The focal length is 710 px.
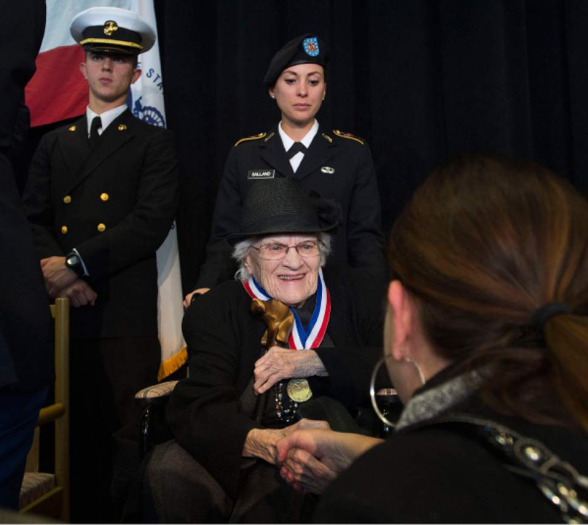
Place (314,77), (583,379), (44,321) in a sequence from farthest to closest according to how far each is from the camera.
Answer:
(314,77) → (44,321) → (583,379)

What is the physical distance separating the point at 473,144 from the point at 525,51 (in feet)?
1.41

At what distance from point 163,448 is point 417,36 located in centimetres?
203

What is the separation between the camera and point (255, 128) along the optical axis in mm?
3098

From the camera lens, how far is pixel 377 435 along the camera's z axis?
175 cm

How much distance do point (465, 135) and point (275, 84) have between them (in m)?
0.84

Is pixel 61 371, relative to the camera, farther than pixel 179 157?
No

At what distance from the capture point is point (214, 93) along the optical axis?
3.23 meters

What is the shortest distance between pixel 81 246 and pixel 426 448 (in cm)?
204

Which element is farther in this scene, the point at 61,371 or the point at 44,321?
the point at 61,371

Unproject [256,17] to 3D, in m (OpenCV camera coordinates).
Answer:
(-0.16, -1.06, 3.08)

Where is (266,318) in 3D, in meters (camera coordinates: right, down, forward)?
(-0.08, 0.16, 2.00)

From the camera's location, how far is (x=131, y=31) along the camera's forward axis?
2.79 m

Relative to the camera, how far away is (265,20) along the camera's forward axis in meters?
3.08

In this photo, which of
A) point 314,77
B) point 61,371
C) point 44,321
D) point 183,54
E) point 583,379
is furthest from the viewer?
point 183,54

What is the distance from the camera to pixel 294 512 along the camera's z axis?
65.3 inches

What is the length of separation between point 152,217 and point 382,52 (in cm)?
124

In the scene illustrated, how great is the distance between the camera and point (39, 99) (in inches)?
125

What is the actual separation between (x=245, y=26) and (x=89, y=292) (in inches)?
52.6

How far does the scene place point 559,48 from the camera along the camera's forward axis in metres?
2.93

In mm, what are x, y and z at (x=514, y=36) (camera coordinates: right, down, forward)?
(913, -937, 2939)

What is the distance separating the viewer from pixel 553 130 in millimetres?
2955

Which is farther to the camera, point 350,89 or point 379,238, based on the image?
point 350,89
